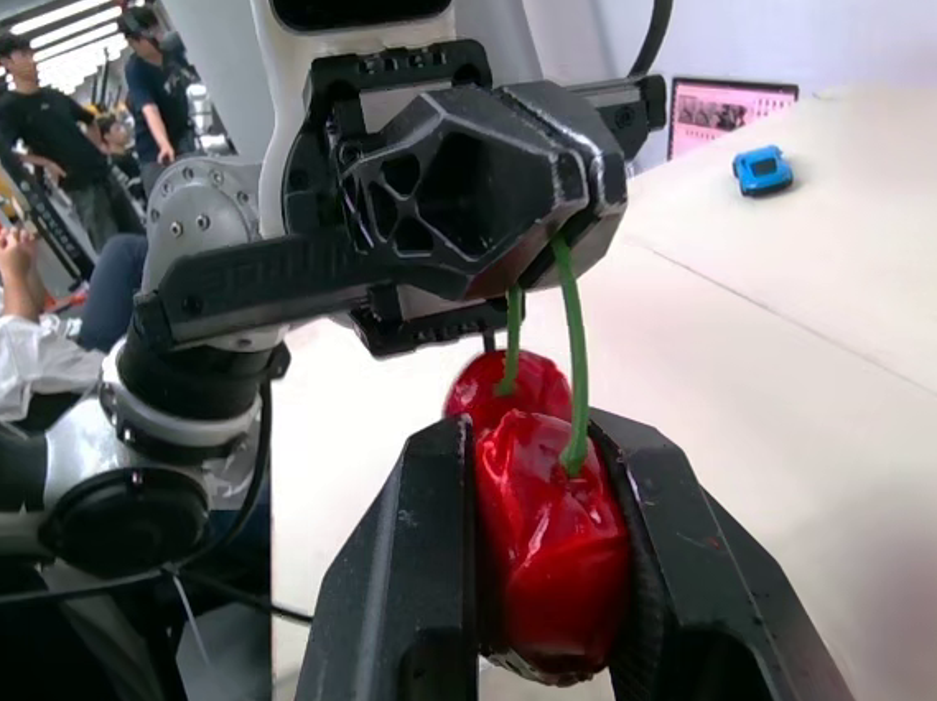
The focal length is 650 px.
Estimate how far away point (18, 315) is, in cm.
107.0
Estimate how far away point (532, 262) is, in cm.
7.8
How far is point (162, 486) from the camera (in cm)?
27.1
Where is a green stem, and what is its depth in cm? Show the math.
Position in the image: (573, 456)
Edge pixels: (567, 245), (577, 474)
Size in the image = √((577 − 567)² + (474 − 245)²) = 229 px
Real size ≈ 2.6 cm
Distance from the camera = focal length × real size ÷ size in the image = 650 × 2.6 ÷ 229 = 7.4 cm
